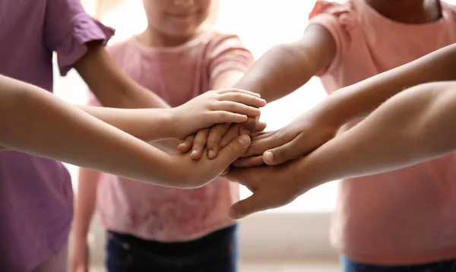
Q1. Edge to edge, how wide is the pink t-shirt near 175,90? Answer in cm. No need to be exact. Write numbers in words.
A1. Thirty-four centimetres

